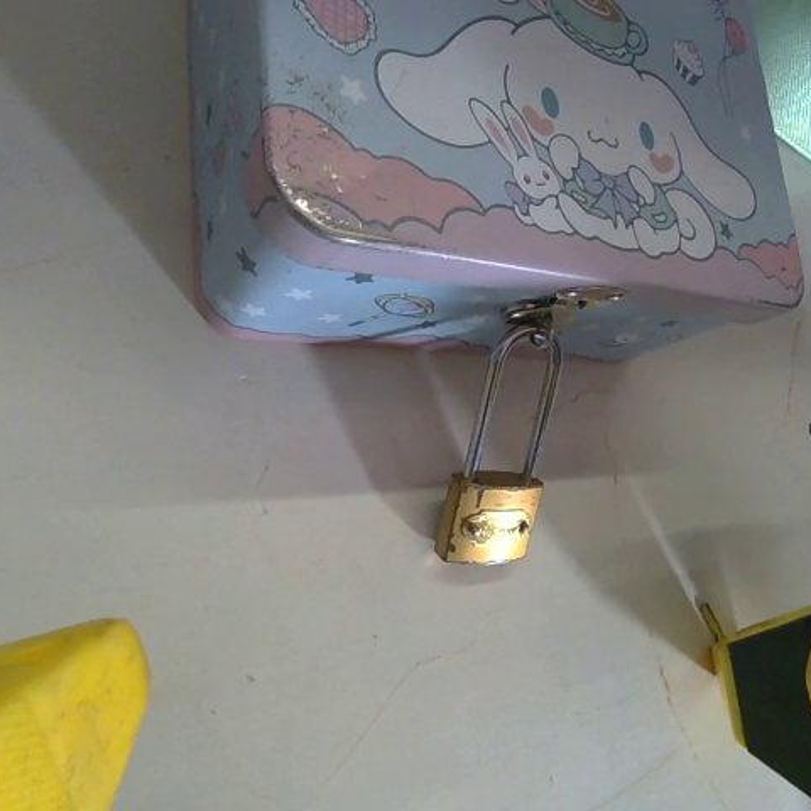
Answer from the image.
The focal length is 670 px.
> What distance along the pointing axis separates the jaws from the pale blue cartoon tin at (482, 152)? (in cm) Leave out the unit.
8.9
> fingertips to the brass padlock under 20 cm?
Yep
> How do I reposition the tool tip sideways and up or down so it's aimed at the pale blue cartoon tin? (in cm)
right by 0.2, up by 5.8
